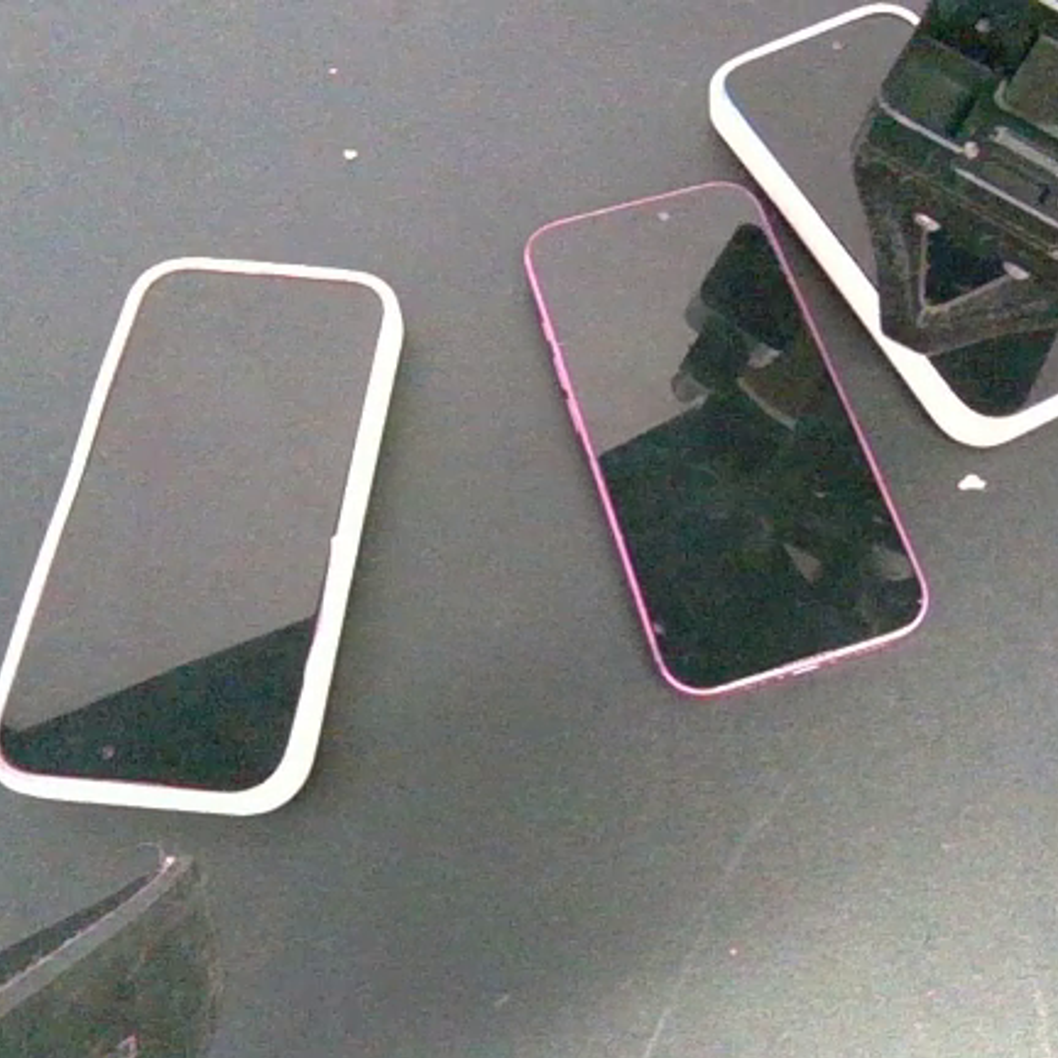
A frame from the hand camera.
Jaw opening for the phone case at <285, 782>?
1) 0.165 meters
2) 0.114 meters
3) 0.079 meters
3)
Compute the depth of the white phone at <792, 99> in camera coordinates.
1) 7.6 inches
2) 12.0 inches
2)
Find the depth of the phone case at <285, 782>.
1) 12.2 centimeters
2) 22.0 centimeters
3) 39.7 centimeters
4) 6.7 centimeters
2)
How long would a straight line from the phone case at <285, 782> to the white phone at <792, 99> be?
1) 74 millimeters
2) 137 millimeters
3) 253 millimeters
3)
